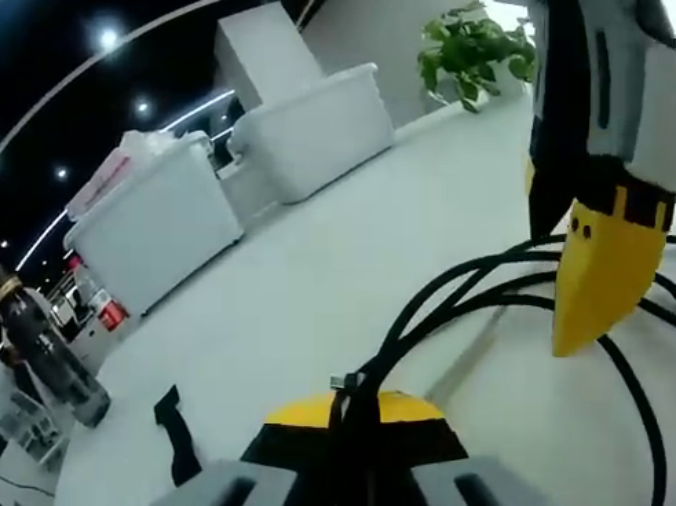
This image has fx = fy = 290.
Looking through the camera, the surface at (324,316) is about 8 inches away.
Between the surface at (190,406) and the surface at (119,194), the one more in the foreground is the surface at (190,406).
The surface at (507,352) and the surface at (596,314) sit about 2 inches from each other.
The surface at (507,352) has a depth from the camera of 4 inches.
